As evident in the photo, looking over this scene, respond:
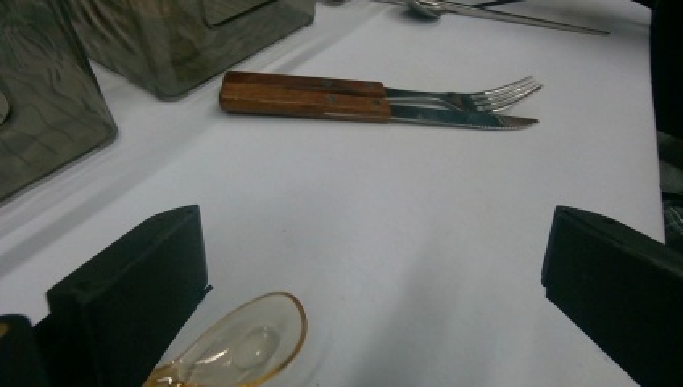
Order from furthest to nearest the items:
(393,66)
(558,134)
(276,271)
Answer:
(393,66) > (558,134) > (276,271)

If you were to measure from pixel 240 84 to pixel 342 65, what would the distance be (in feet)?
0.273

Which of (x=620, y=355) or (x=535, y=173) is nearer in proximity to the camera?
(x=620, y=355)

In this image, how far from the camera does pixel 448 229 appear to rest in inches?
6.72

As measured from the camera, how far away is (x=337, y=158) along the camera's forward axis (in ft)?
0.627

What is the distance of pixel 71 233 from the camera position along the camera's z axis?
0.142m

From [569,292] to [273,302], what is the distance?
0.099m

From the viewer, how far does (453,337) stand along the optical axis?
0.137m

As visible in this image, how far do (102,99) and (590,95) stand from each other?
1.083 feet

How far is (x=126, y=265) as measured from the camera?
62mm

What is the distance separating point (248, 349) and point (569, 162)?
0.697ft

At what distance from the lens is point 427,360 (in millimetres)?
130

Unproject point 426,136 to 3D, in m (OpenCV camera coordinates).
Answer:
(0.051, -0.035, 0.214)

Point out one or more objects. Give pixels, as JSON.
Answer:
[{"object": "clear amber plastic spoon", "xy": [242, 344]}]

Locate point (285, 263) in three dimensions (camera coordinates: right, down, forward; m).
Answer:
(-0.023, 0.029, 0.147)

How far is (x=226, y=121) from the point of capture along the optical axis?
0.646ft

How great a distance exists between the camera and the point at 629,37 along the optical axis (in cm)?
36.1

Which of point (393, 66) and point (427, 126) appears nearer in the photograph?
point (427, 126)
